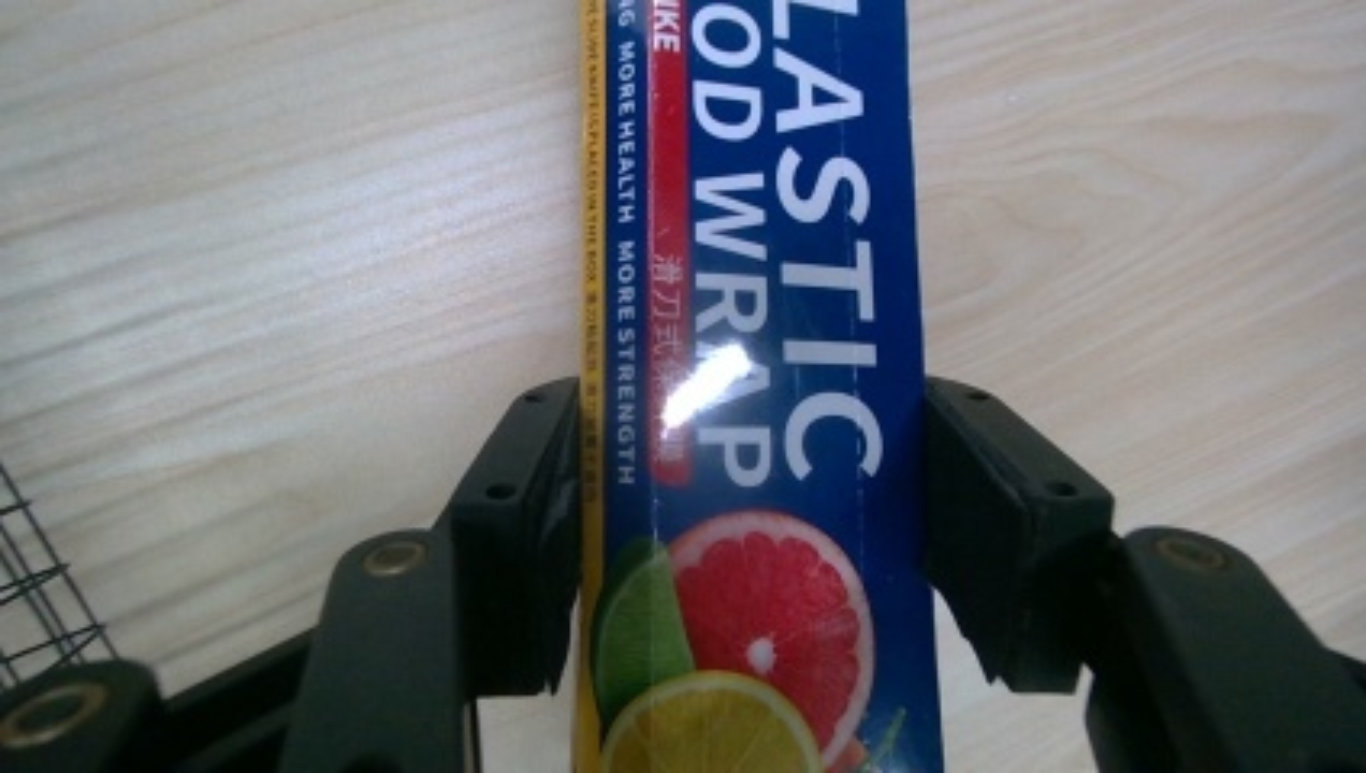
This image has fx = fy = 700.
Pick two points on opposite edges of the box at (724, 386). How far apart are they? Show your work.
True span ≈ 4.6 cm
Edge pixels: (584, 386), (923, 386)
Span in pixels = 923 − 584 = 339 px
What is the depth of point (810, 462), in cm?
8.9
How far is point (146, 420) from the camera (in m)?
0.168
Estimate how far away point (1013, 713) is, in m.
0.222
